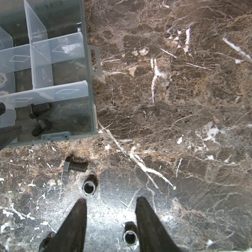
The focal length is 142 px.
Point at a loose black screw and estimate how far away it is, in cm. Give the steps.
Pixel: (75, 166)
Edges: (64, 163), (87, 168)
Span in pixels = √((87 − 64)² + (168 − 163)²) = 24 px
Real span ≈ 3.7 cm
Depth = focal length × real span ÷ span in pixels = 142 × 3.7 ÷ 24 = 21.9 cm
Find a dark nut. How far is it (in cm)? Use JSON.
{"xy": [130, 237], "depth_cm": 20.7}
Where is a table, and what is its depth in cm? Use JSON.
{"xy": [216, 108], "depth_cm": 21.7}
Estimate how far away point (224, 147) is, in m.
0.211
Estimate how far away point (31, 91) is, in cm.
19.0
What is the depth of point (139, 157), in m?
0.223
